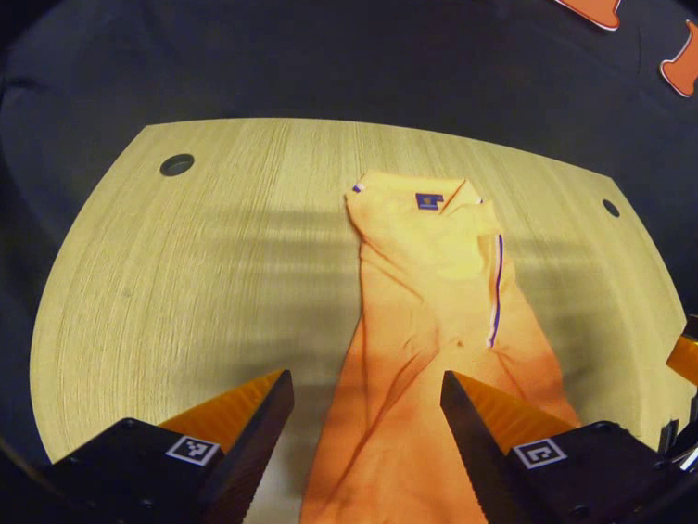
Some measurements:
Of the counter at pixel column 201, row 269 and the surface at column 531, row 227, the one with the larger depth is the surface at column 531, row 227.
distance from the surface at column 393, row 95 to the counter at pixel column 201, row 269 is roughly 17 inches
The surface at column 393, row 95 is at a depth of 17 inches.
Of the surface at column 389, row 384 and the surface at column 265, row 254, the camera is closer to the surface at column 389, row 384.
